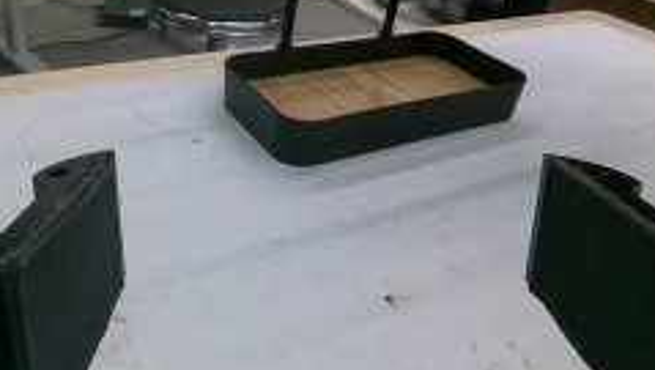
Which one is farther, camera-wise: the tray at (x=374, y=113) or the point at (x=409, y=343)? the tray at (x=374, y=113)
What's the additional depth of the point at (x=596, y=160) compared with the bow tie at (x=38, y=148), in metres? not found
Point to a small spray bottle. no small spray bottle in this image
